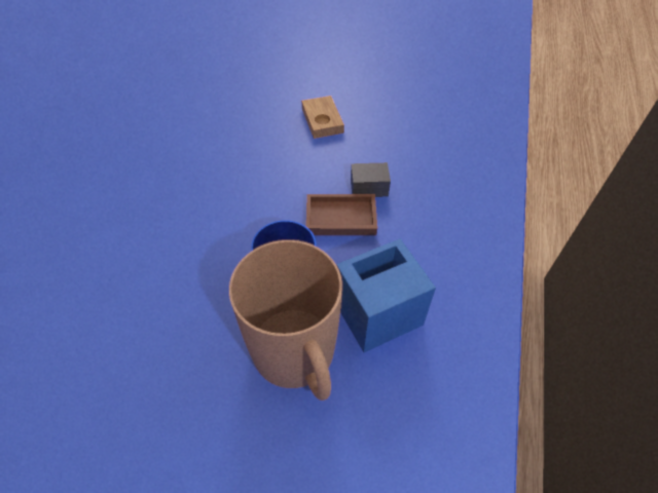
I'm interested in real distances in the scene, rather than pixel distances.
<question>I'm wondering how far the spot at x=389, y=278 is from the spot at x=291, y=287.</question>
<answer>86 mm</answer>
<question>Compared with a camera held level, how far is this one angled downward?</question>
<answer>53°</answer>
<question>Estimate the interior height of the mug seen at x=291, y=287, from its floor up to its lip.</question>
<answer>101 mm</answer>
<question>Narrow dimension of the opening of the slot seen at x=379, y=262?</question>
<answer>19 mm</answer>
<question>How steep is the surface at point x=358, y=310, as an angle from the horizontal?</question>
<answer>89°</answer>
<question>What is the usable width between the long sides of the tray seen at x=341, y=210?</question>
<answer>40 mm</answer>
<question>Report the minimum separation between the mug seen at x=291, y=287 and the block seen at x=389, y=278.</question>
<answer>15 mm</answer>
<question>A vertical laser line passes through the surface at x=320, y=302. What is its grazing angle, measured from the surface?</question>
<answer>3°</answer>
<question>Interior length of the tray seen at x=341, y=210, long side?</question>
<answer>66 mm</answer>
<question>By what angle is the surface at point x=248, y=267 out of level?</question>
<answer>89°</answer>
